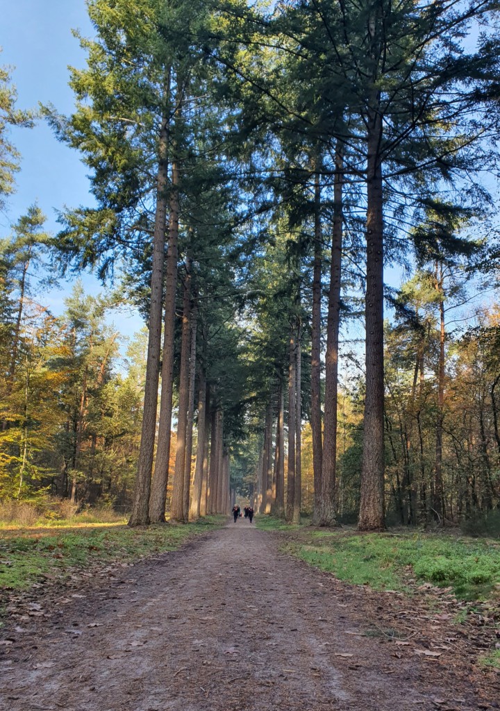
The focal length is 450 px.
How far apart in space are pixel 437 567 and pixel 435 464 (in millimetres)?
14774

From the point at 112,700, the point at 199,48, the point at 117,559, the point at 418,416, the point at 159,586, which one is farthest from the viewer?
the point at 418,416

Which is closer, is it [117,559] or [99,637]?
[99,637]

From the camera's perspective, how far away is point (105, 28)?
14047mm

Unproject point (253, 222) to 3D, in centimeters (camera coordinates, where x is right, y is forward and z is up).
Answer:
(11, 1337, 399)

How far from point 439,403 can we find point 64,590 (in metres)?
18.6

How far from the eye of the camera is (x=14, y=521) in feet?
50.8

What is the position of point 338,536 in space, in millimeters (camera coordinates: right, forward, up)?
(2326, 11703, -4752)

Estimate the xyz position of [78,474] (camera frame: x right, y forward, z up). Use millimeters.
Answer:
(-11779, 30531, -8162)

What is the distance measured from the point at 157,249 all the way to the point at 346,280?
313 inches

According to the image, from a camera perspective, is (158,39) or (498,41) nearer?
(498,41)

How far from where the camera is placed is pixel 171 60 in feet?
46.4

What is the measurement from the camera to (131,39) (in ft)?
46.7

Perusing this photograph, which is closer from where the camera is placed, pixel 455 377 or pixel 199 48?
pixel 199 48

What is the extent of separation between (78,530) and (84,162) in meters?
11.8

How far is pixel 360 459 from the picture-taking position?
22297 mm

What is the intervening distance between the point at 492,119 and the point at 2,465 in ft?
71.4

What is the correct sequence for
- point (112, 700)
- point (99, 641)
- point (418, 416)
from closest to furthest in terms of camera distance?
point (112, 700), point (99, 641), point (418, 416)

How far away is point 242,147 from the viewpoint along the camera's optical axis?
11.8 m

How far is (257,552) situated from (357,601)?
6.12 metres

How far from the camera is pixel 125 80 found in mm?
14484

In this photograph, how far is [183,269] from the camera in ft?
66.5

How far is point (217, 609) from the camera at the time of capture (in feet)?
16.2
